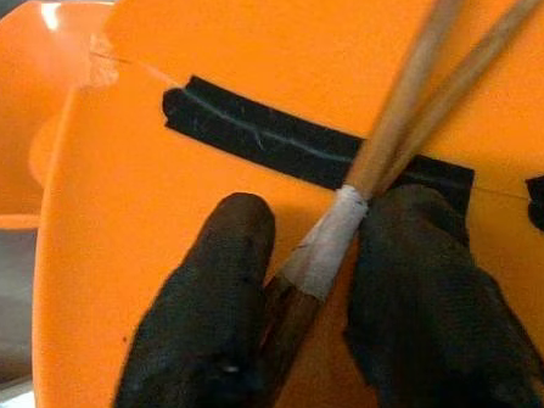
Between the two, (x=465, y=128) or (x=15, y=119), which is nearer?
(x=465, y=128)

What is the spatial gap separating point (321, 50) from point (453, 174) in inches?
1.94

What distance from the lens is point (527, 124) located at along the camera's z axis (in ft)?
0.403

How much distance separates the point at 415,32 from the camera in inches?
5.15

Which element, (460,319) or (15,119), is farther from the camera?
(15,119)

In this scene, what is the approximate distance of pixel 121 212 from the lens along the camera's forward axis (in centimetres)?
11.3

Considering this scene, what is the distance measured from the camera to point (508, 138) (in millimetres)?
122

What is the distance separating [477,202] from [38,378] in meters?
0.100

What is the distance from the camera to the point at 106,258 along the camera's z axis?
0.107 meters

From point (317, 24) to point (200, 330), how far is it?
101mm

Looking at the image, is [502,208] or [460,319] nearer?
[460,319]

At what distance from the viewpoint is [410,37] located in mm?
131

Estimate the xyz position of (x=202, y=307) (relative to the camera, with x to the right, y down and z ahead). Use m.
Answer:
(-0.009, 0.013, 0.065)

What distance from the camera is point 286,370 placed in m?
0.088

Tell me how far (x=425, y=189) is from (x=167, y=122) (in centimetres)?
6.8

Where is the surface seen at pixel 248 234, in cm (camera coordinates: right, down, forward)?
(-0.4, 0.5, 8.0)

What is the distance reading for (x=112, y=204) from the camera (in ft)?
0.373

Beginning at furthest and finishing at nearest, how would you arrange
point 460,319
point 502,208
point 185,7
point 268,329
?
1. point 185,7
2. point 502,208
3. point 268,329
4. point 460,319

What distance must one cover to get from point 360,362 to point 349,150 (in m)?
0.056

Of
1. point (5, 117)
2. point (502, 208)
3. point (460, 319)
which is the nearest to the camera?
point (460, 319)

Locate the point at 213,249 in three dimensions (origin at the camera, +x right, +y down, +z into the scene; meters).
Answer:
(-0.009, 0.007, 0.076)

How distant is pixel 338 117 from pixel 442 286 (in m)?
0.070

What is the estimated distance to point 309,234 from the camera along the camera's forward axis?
10.6 centimetres
